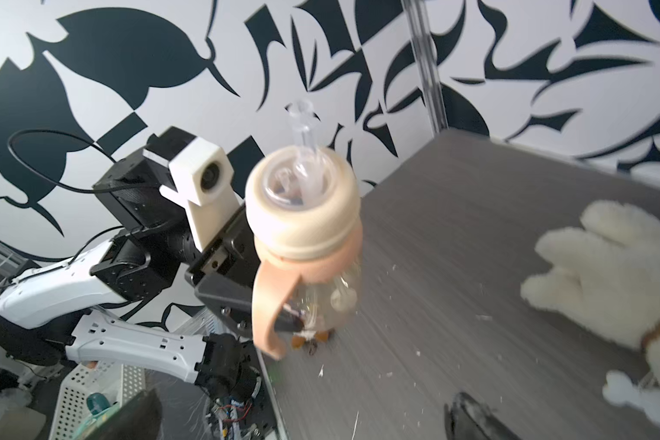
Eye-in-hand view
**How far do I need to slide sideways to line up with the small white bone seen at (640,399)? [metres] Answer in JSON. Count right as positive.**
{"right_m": 0.366}

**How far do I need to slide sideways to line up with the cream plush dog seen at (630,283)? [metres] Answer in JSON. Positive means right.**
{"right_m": 0.335}

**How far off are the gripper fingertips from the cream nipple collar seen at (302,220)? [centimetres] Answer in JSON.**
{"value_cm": 6.5}

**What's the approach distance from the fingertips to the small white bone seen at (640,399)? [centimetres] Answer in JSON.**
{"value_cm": 15.7}

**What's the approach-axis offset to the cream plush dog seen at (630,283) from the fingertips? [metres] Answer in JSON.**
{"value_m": 0.196}

